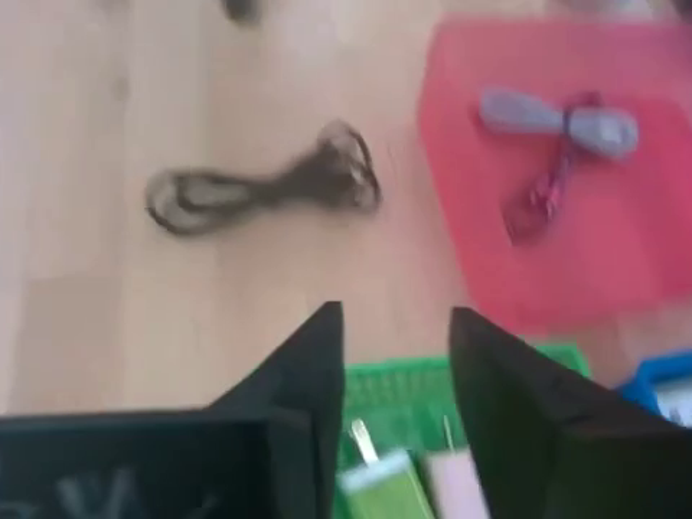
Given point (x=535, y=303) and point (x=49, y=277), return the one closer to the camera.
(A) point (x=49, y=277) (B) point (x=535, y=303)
(A)

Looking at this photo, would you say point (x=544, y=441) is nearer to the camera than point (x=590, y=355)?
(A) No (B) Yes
(B)

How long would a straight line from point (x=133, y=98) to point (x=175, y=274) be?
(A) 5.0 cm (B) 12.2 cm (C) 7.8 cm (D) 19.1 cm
(B)

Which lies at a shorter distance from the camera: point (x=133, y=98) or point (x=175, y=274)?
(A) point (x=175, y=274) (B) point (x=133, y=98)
(A)

